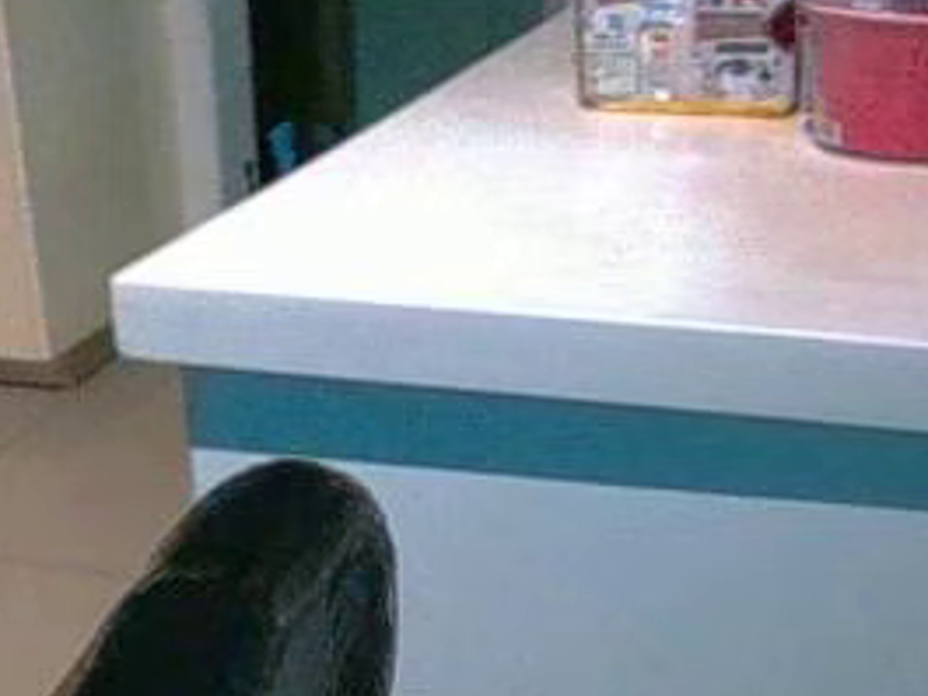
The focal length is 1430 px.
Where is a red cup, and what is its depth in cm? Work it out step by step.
Position in the image: (898, 82)
Endpoints: (903, 158), (910, 11)
Apparent size = √((910 − 903)² + (158 − 11)²) = 147 px
Physical size ≈ 8.1 cm
Distance = focal length × physical size / apparent size = 1430 × 8.1 / 147 = 78.8 cm
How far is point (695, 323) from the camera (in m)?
0.527
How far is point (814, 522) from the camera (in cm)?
55.9
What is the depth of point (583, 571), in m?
0.588
